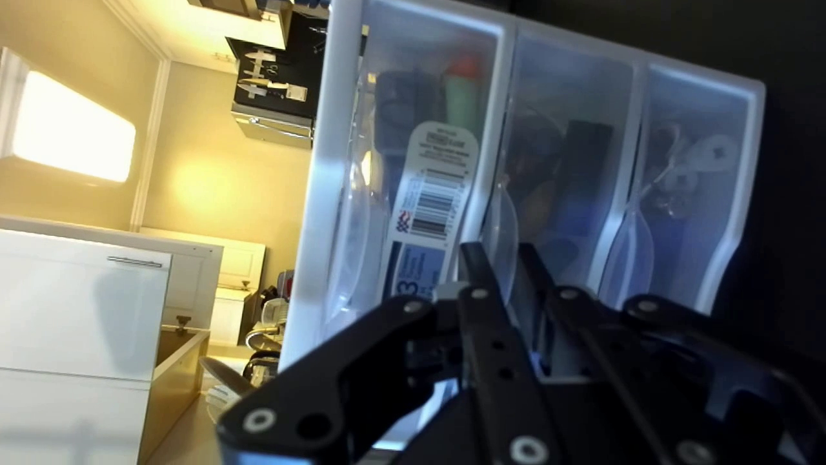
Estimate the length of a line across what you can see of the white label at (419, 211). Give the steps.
Real size ≈ 2.4 cm
Edge pixels: (394, 205), (460, 221)
Apparent size = √((460 − 394)² + (221 − 205)²) = 68 px
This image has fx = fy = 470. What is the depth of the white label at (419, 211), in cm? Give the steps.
Distance from the camera = focal length × real size ÷ apparent size = 470 × 2.4 ÷ 68 = 16.6 cm
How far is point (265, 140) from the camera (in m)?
3.810
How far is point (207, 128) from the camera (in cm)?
373.6
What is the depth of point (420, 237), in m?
0.169
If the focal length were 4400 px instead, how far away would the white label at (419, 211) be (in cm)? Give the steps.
Distance from the camera = focal length × real size ÷ apparent size = 4400 × 2.4 ÷ 68 = 155.3 cm
